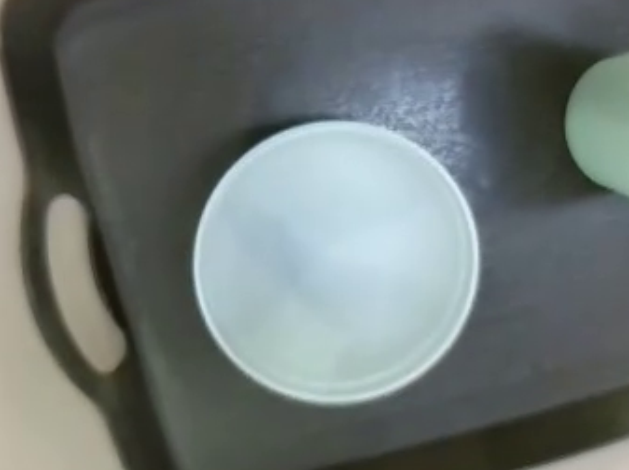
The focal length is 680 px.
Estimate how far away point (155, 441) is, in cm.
32.7
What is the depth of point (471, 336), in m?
0.338
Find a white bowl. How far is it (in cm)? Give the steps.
Position in the image: (335, 262)
Edges: (193, 263), (478, 263)
Size in the image = 478 - 193 = 285 px
Real size ≈ 12.5 cm
Depth = focal length * real size / size in the image = 680 * 12.5 / 285 = 29.8 cm
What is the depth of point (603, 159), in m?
0.280
